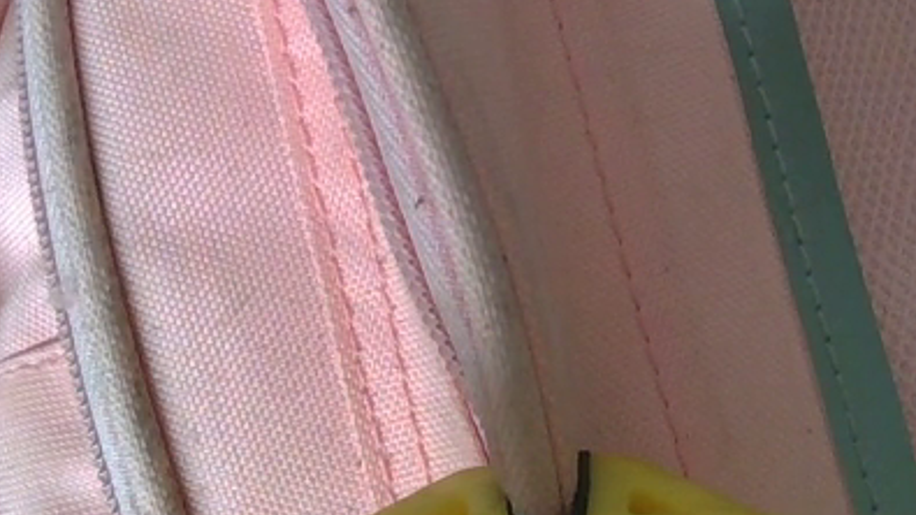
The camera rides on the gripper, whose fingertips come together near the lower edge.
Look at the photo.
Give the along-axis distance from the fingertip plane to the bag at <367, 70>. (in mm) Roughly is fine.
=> about 15 millimetres
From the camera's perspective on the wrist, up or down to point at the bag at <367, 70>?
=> up
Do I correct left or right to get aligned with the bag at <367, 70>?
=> left
